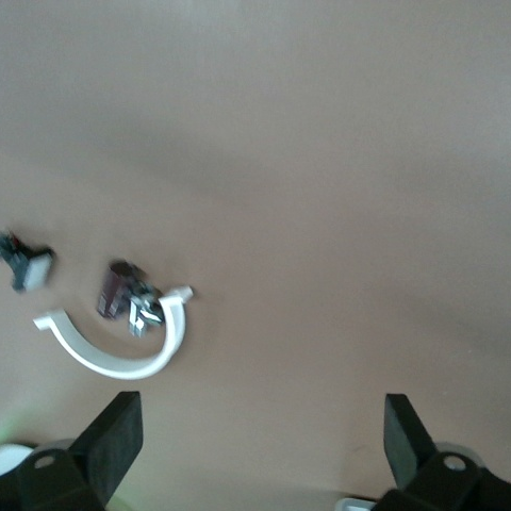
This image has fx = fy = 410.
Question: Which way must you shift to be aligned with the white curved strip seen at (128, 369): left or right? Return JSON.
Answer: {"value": "left"}

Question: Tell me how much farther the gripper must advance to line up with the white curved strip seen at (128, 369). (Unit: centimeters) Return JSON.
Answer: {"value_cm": 31.1}

